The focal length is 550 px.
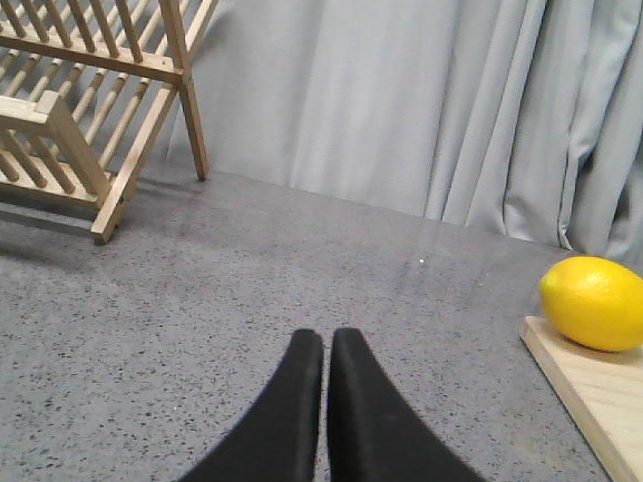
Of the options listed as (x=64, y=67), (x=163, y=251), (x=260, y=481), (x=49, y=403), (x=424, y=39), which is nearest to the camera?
(x=260, y=481)

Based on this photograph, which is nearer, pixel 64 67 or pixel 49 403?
pixel 49 403

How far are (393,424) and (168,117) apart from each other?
0.741 metres

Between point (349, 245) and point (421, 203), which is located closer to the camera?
point (349, 245)

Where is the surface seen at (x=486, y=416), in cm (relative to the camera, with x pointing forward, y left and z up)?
(33.0, -9.7, -10.3)

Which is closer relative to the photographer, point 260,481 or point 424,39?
point 260,481

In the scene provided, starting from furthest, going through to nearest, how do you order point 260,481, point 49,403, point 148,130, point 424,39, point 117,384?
point 424,39 > point 148,130 > point 117,384 > point 49,403 > point 260,481

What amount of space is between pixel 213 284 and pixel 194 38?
0.953 feet

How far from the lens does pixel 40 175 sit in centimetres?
42.4

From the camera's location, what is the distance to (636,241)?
0.751 metres

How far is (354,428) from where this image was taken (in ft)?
0.263

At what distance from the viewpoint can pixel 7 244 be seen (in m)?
0.419

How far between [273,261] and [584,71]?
1.563 ft

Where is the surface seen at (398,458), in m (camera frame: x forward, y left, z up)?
(0.072, -0.010, -0.028)

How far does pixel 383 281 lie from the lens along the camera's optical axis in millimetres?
505

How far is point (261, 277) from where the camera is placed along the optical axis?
1.494 feet

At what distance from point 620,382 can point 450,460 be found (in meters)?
0.352

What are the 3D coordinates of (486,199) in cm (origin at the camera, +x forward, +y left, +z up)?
(75.1, -22.7, 5.7)

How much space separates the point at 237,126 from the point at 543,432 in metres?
0.566

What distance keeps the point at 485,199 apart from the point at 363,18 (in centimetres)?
29.6

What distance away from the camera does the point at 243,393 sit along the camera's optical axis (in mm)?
303

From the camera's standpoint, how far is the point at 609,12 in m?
0.668

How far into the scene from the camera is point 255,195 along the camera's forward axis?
0.695 metres
